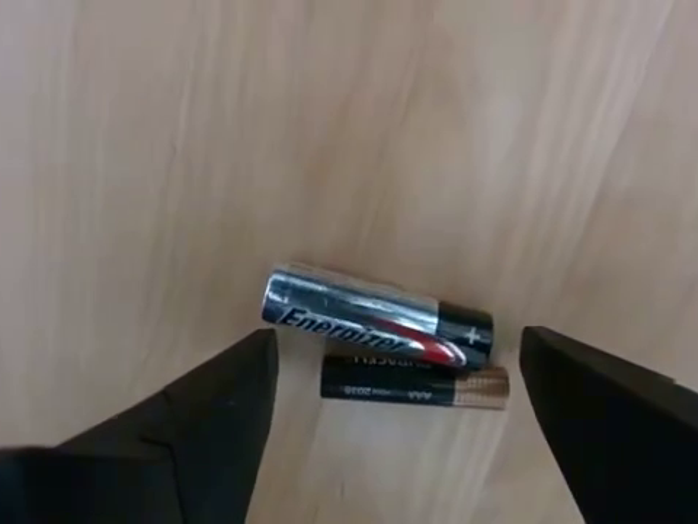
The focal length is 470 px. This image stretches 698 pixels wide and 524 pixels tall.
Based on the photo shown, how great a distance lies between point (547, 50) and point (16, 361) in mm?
128

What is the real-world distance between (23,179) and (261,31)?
56 millimetres

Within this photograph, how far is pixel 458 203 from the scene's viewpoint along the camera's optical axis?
94mm

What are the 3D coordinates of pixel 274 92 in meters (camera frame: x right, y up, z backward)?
(-0.014, 0.032, -0.089)

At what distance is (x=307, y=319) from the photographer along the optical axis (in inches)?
3.58

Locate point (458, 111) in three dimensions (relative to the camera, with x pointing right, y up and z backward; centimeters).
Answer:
(2.1, 2.9, -8.9)

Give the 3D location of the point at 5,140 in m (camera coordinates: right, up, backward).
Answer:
(-0.068, 0.024, -0.093)

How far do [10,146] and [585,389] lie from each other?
0.116 meters

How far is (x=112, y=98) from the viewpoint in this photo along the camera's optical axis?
3.55 inches

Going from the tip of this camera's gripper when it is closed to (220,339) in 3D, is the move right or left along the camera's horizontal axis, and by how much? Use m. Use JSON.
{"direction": "left", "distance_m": 0.040}

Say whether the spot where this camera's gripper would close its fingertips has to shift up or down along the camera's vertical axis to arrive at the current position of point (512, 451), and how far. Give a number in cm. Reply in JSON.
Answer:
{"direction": "down", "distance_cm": 2.5}

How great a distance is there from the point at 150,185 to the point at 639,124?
96mm

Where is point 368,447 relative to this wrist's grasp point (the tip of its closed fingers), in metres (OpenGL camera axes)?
(-0.007, -0.024, 0.000)

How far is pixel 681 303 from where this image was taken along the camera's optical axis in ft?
0.322

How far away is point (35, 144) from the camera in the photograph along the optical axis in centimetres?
9.3

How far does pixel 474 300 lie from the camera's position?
0.325ft

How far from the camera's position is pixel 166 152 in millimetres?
93

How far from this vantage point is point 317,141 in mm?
91

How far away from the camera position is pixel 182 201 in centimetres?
9.5

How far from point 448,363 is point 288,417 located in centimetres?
3.9

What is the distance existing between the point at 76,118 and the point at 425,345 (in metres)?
0.081

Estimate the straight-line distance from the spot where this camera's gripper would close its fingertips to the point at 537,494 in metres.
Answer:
0.050
